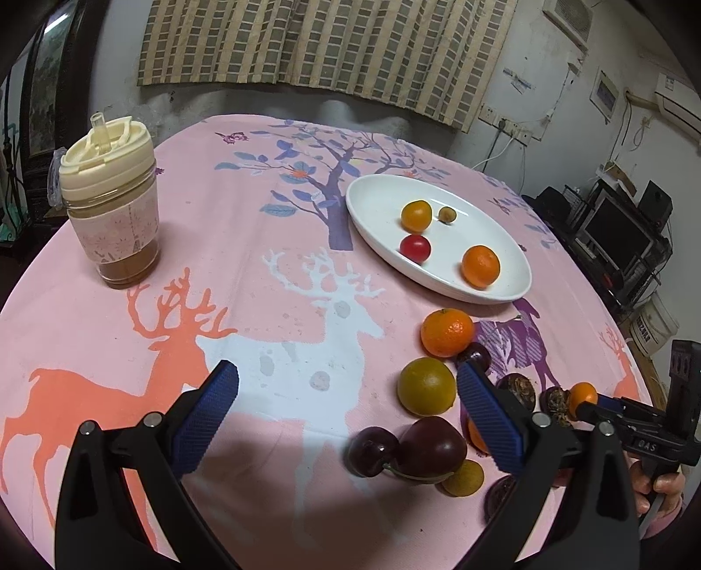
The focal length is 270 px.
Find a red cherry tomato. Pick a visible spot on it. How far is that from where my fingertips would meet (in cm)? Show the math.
Where the fingertips would meet: at (346, 359), depth ≈ 13.1 cm
Red cherry tomato: at (415, 246), depth ≈ 25.8 cm
Forward = object depth - fingertip depth = 25.8 - 13.1 = 12.7 cm
Right of the fingertips ≈ 6.7 cm
Down from the fingertips ≈ -7.7 cm
Total distance = √(forward² + right² + down²) = √(12.7² + 6.7² + (-7.7)²) = 16.3 cm
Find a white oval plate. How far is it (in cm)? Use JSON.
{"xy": [376, 198], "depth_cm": 35.0}
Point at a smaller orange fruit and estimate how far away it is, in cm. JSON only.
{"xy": [417, 214], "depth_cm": 30.6}
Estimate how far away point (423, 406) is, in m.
0.15
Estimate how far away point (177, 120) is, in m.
0.84
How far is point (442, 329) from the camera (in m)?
0.19
